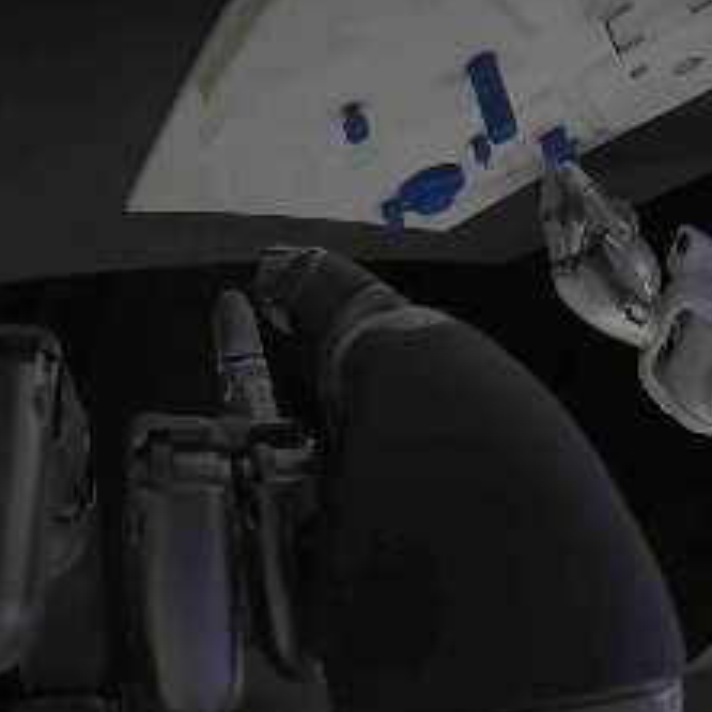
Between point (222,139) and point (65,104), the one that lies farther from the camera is point (222,139).
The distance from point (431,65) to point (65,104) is 0.176 meters.
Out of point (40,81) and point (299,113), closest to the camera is point (40,81).
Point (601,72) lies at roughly 0.254 meters from the camera.
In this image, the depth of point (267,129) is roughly 0.230 meters.
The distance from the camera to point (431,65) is 0.199 meters.
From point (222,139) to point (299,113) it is 0.051 meters.
